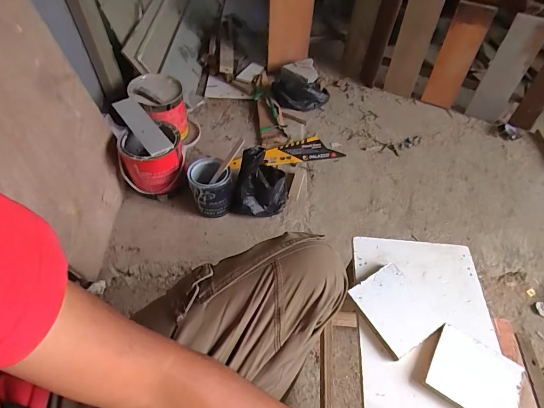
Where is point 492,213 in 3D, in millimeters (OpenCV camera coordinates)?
(652, 27, 970)

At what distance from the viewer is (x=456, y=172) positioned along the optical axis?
1061mm

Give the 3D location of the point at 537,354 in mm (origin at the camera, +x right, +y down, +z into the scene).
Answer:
(613, 346, 750)

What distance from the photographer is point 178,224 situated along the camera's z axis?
93.1cm

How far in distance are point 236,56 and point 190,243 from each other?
930 mm

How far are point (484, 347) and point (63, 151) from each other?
85.4 cm

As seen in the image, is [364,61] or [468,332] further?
[364,61]

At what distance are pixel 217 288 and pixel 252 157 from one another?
1.882 feet

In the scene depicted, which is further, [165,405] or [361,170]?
[361,170]

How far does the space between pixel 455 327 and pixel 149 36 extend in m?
1.208

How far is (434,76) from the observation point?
4.032 feet

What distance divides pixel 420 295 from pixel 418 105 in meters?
0.968

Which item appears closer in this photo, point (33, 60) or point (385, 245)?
point (385, 245)

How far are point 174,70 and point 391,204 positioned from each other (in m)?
0.893

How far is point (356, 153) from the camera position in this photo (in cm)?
111.1

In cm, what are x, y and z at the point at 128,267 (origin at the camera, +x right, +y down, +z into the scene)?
(-34.4, 15.3, 84.6)

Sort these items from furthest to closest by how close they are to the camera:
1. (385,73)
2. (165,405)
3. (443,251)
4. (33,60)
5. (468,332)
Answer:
(385,73), (33,60), (443,251), (468,332), (165,405)

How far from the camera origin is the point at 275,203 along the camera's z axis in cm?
91.7

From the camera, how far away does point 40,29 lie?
704mm

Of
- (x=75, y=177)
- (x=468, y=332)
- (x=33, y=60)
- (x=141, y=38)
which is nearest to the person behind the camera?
(x=468, y=332)

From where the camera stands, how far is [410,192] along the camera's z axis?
1.001m

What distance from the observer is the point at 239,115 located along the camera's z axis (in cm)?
121.2

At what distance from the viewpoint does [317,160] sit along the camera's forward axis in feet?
3.556
